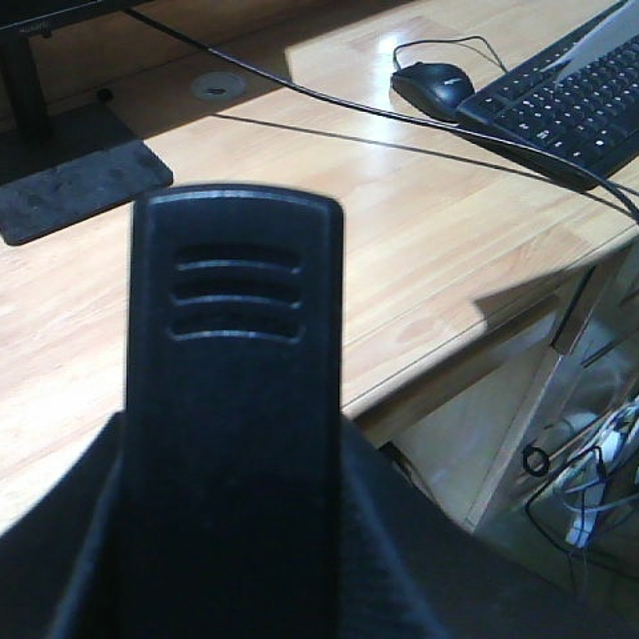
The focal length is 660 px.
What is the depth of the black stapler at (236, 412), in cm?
9.6
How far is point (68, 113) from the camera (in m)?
0.745
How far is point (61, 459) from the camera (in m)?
0.441
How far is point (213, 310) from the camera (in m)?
0.095
